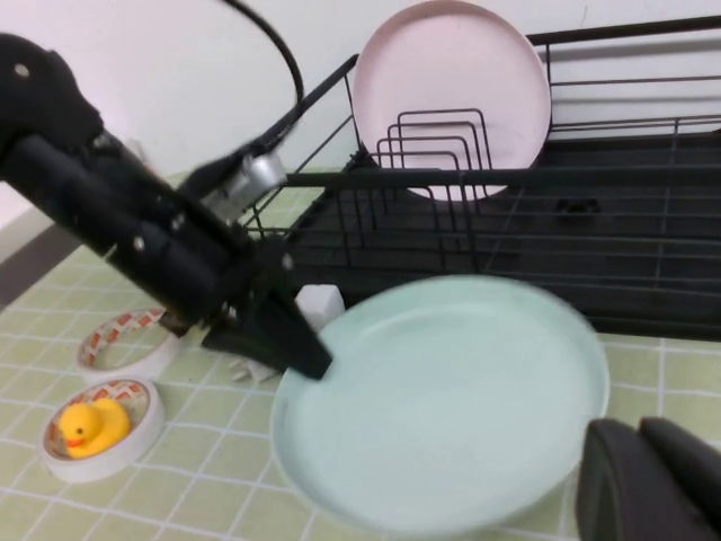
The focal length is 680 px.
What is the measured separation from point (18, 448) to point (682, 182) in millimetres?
493

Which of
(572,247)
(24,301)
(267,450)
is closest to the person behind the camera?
(267,450)

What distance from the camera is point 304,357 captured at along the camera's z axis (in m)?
0.42

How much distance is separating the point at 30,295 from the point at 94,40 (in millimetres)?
388

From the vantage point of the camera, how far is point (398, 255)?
59.9 cm

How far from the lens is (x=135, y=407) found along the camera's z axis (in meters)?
0.51

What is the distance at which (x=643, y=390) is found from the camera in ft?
1.50

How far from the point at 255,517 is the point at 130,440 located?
4.56 inches

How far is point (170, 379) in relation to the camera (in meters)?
0.53

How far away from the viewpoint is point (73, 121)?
1.143ft

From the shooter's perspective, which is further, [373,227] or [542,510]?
[373,227]

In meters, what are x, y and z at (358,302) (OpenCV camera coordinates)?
(0.000, 0.015, 0.577)

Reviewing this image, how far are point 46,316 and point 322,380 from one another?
11.87 inches

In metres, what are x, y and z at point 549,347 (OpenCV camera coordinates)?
(0.126, 0.041, 0.452)

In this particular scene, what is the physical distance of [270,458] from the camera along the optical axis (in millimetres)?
453

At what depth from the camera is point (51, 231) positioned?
92.8 cm

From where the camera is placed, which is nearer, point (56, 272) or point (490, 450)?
point (490, 450)

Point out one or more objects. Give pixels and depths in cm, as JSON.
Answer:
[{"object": "small white block", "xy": [318, 308], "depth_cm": 54.7}]
